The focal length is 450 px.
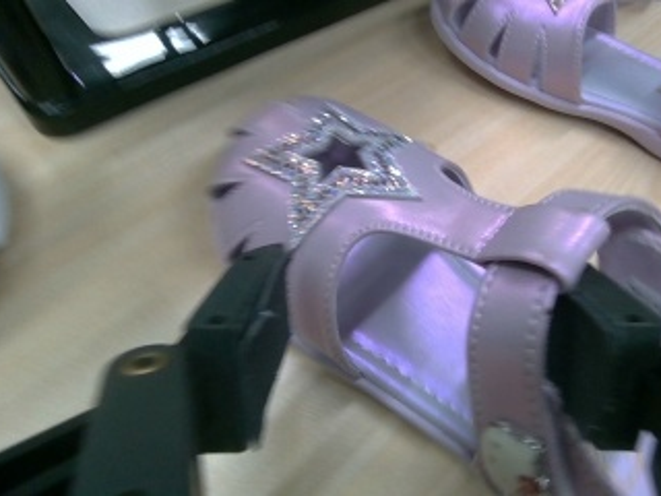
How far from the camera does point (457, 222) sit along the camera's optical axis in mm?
96

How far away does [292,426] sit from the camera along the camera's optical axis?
0.131m

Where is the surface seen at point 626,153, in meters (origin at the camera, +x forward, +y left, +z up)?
(0.191, -0.133, 0.042)

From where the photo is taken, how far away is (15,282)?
14.9cm

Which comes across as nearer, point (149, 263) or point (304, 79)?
point (149, 263)

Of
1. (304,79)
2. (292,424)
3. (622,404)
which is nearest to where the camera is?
(622,404)

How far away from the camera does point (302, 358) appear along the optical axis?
0.138 m

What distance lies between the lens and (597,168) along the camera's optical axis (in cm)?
18.6

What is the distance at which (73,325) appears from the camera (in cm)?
14.3

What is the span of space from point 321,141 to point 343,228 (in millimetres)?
32

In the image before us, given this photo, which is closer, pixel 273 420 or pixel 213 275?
pixel 273 420

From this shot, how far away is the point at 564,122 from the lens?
199mm

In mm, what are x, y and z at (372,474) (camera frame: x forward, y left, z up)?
(126, -12, -64)

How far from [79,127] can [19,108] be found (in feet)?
0.095

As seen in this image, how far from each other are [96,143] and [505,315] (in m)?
0.163

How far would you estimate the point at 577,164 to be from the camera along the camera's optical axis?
18.7 centimetres

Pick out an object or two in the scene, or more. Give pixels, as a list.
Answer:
- purple sandal (389, 257)

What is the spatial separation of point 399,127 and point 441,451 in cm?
12.8
